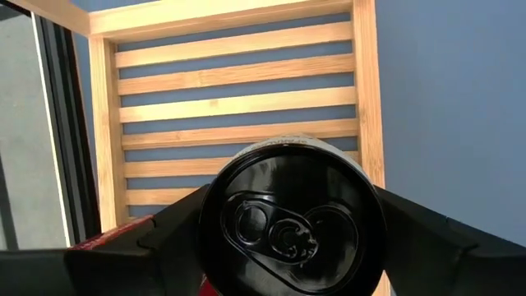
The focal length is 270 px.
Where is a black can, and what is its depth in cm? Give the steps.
Position in the image: (291, 237)
Edges: (200, 216), (383, 216)
Apparent span = 383 − 200 = 183 px
Physical span ≈ 5.5 cm
Depth = focal length × physical span ÷ apparent span = 270 × 5.5 ÷ 183 = 8.1 cm
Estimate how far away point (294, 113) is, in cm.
22.2
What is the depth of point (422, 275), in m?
0.071
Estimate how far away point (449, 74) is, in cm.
20.4
